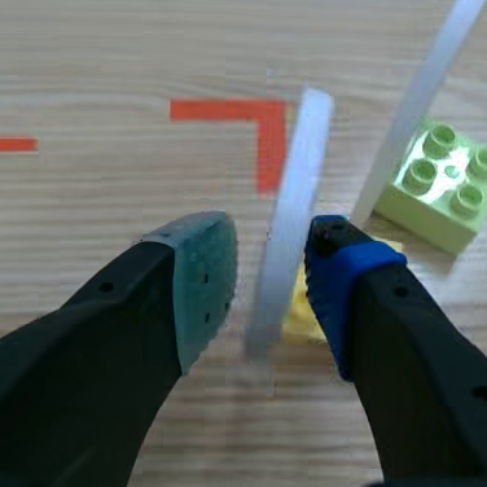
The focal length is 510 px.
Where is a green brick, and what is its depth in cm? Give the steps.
Pixel: (442, 191)
Edges: (417, 234), (471, 140)
Span in pixels = √((471 − 417)² + (234 − 140)²) = 108 px
Real span ≈ 3.5 cm
Distance from the camera = focal length × real span ÷ span in pixels = 510 × 3.5 ÷ 108 = 16.5 cm
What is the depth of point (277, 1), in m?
0.221
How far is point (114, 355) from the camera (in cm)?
7.5
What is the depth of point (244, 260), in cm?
16.5
